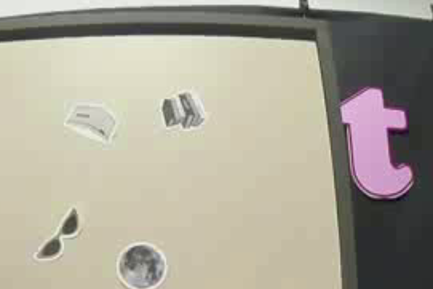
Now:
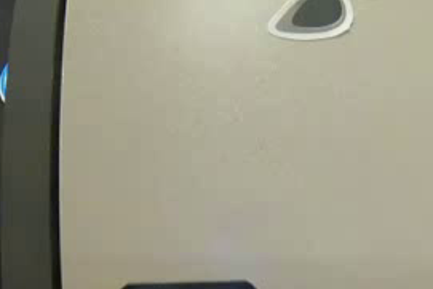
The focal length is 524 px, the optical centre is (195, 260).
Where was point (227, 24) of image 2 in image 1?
[108, 233]
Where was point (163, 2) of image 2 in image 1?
[77, 220]
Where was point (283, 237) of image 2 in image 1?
out of view
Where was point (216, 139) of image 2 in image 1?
out of view
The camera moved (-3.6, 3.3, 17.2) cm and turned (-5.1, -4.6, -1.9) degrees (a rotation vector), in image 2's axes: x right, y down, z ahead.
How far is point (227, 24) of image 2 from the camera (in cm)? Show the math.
In image 1: (108, 233)
Lens distortion: too large to triangulate
Estimated depth ≈ 14.1 cm
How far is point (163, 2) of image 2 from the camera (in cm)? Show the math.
In image 1: (77, 220)
Lens distortion: too large to triangulate
Estimated depth ≈ 14.2 cm
